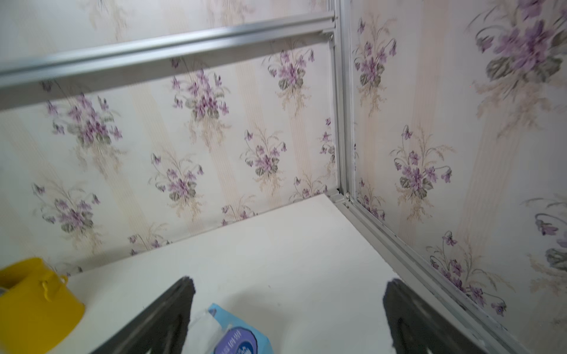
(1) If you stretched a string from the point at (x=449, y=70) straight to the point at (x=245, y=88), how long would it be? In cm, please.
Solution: 39.3 cm
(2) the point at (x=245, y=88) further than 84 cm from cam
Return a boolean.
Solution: False
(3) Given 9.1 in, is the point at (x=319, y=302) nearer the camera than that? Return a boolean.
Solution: False
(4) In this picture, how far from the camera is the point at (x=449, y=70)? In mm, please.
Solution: 290 mm
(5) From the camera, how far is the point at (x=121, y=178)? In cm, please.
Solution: 47.0 cm
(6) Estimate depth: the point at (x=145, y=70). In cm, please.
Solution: 41.2 cm
